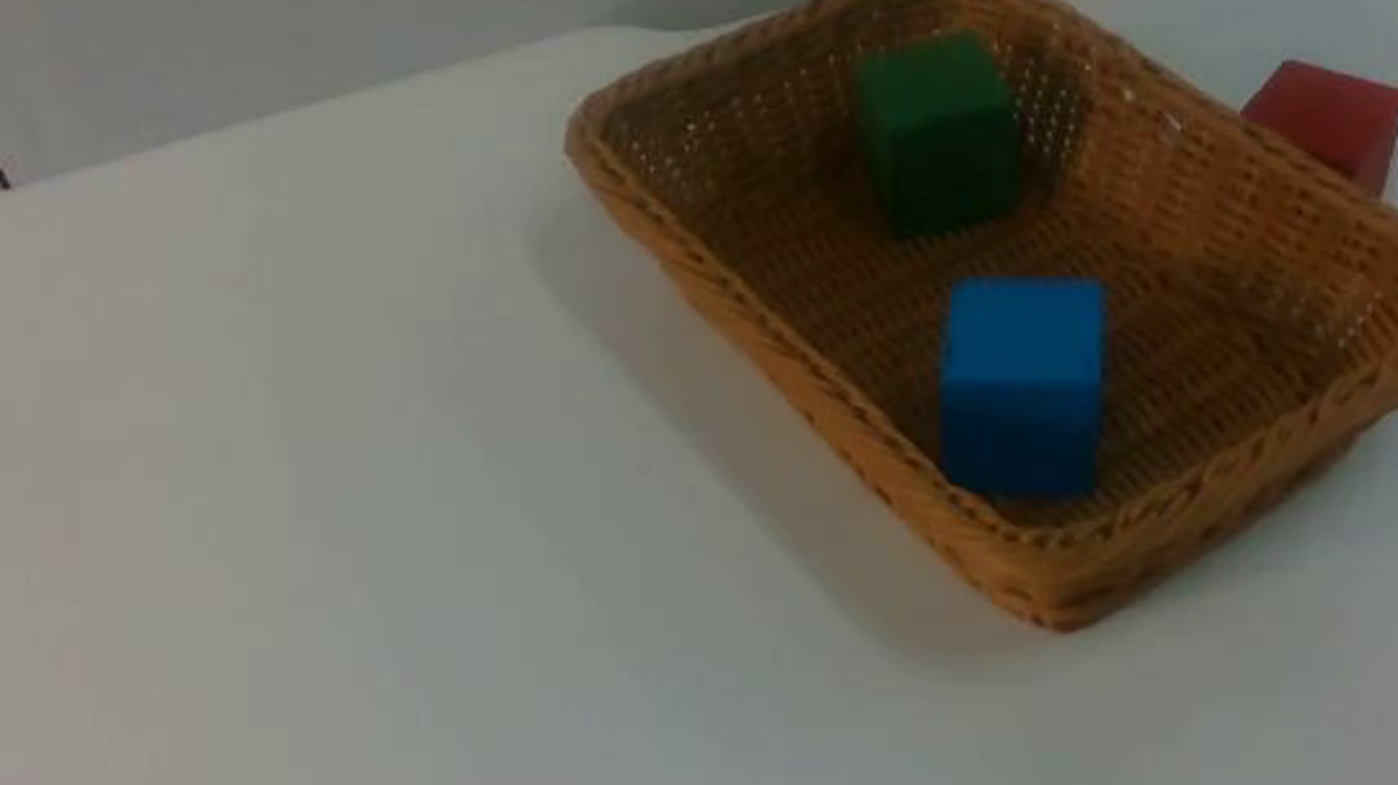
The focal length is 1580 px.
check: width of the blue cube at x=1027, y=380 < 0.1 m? Yes
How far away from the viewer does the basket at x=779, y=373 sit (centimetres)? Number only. 49.7
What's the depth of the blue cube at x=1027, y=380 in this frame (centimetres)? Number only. 48.0
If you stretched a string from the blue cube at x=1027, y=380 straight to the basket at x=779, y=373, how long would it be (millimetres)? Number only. 78
